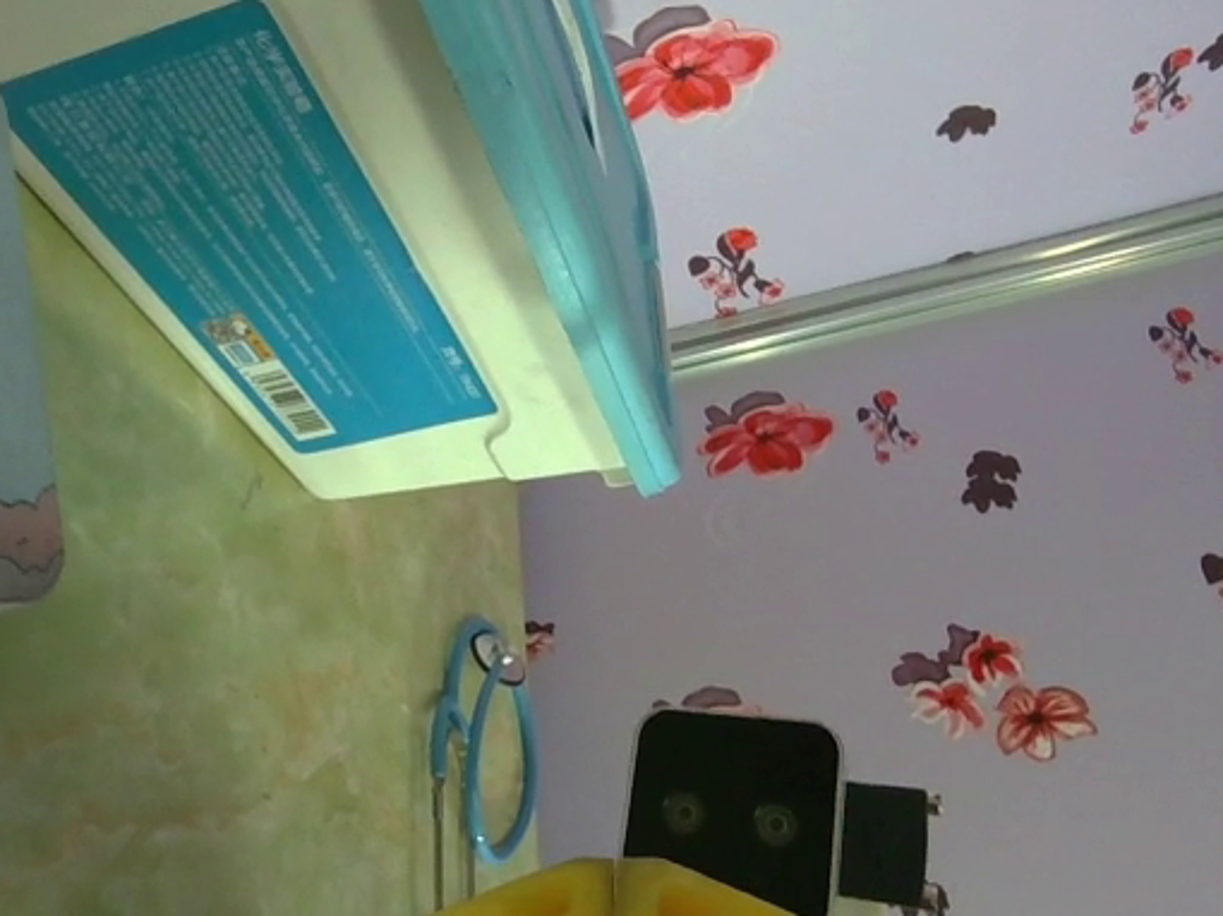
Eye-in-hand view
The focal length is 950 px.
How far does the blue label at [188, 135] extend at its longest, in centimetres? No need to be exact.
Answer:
18 centimeters
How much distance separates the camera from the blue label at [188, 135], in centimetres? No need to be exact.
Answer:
30 centimeters
